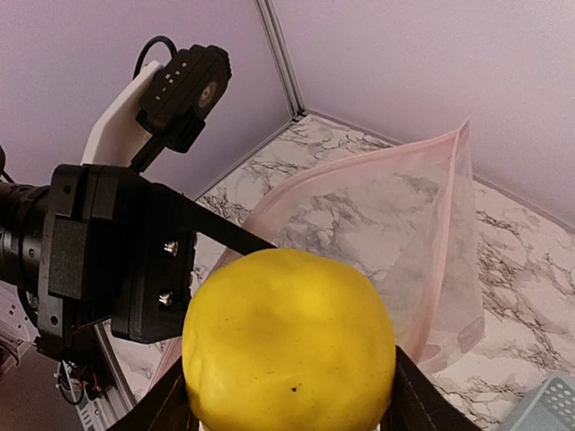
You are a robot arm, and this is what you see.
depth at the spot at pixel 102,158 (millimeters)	123
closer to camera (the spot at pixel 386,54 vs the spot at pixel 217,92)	spot at pixel 217,92
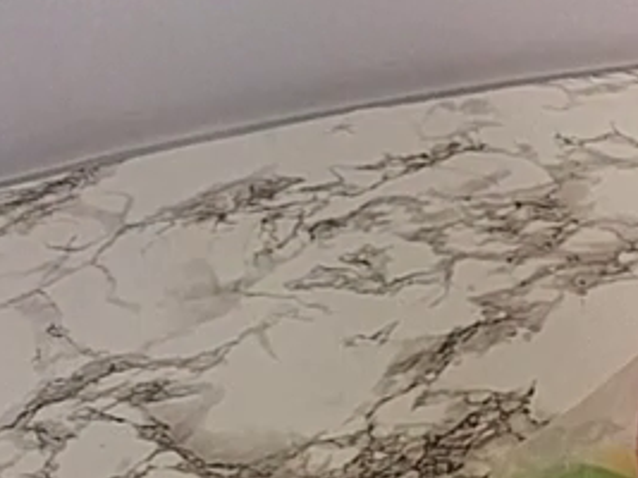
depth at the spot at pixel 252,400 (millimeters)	446
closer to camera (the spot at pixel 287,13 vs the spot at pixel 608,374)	spot at pixel 608,374
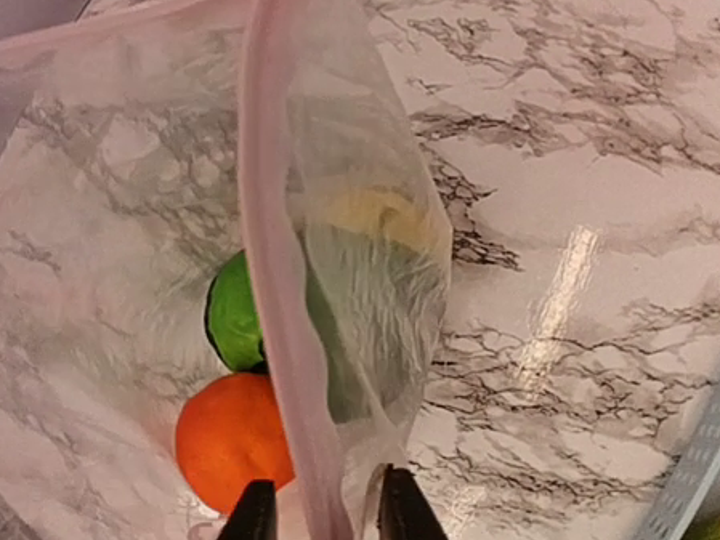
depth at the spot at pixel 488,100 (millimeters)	384
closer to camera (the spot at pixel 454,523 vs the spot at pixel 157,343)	spot at pixel 454,523
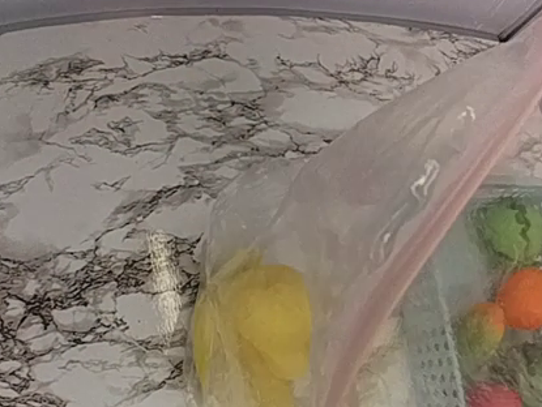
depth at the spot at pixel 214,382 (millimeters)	335
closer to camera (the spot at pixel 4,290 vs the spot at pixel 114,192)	spot at pixel 4,290
